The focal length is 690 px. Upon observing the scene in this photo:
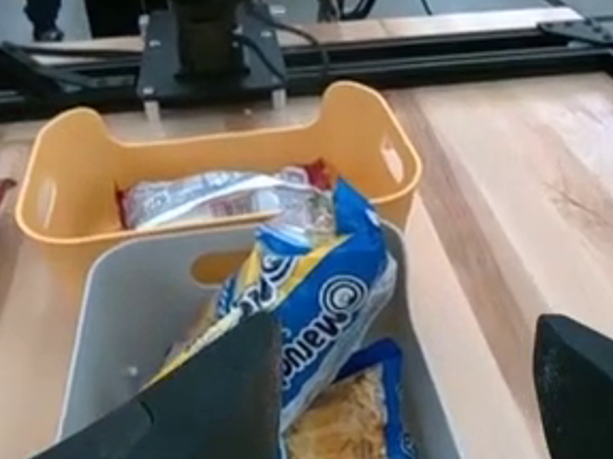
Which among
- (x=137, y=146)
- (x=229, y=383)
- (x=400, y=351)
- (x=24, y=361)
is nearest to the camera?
(x=229, y=383)

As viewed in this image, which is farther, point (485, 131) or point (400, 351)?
point (485, 131)

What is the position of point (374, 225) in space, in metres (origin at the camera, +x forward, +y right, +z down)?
(0.231, 0.023, -0.001)

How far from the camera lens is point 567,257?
43.7cm

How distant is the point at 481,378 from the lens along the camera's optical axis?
357mm

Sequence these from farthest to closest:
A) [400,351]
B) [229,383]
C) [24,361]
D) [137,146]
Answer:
[137,146]
[24,361]
[400,351]
[229,383]

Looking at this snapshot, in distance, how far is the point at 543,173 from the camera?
0.522 meters

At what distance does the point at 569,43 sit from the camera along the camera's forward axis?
0.696 metres

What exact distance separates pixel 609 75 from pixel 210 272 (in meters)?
0.508

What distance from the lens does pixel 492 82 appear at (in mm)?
667

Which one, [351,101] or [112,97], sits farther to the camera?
[112,97]

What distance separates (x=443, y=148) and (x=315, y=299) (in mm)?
361

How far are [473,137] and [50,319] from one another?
1.176ft

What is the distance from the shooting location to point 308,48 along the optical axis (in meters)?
0.703

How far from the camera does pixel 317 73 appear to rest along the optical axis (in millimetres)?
646

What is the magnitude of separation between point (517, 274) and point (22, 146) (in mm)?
416

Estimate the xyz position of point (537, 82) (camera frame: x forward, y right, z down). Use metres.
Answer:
(0.665, 0.228, -0.145)

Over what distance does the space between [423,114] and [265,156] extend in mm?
191

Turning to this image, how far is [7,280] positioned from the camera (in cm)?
43.8

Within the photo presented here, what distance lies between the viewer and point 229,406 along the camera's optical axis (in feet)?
0.248

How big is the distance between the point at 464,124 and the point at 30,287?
14.54 inches

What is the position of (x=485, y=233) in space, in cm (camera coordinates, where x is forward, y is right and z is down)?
(46.2, 12.3, 0.3)

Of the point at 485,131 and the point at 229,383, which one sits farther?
the point at 485,131
